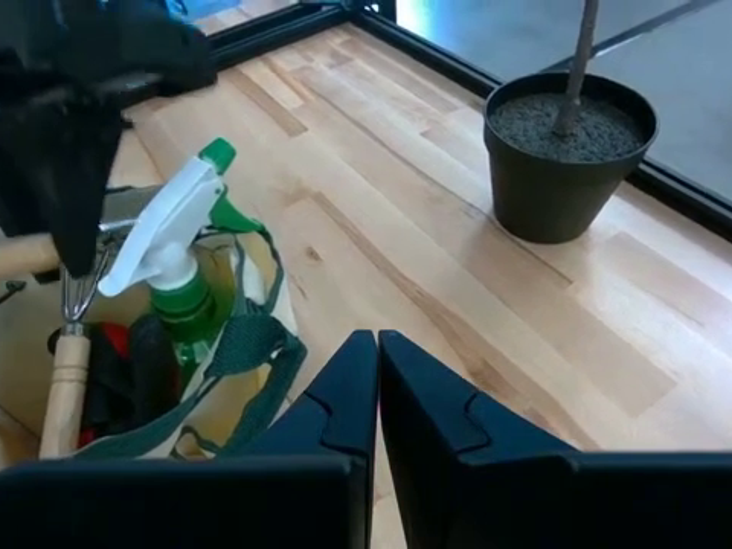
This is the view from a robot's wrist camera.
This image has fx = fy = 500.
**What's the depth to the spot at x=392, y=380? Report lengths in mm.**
I'd estimate 88 millimetres.

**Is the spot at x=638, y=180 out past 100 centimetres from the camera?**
No.

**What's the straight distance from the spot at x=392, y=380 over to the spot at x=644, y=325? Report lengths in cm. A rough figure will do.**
The distance is about 34 centimetres.

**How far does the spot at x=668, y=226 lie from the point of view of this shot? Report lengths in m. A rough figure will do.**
Estimated at 0.43 metres.

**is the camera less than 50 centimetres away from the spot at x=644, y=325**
Yes.

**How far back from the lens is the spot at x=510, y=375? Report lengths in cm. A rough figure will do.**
Its depth is about 35 centimetres.

